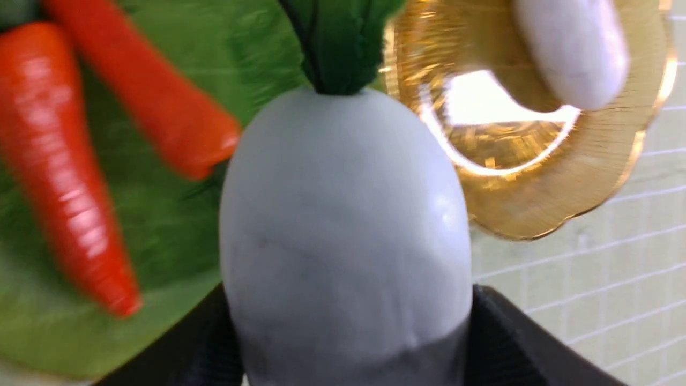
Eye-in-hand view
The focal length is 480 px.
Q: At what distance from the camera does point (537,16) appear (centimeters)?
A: 33.1 centimetres
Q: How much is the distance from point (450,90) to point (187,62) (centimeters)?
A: 17.4 centimetres
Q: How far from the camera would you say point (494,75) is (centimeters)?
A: 35.1 centimetres
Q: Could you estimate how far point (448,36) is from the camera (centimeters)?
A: 32.8 centimetres
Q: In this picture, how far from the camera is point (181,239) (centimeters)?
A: 27.4 centimetres
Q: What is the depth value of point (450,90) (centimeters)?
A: 33.6 centimetres
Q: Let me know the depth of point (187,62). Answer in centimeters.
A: 26.8 centimetres
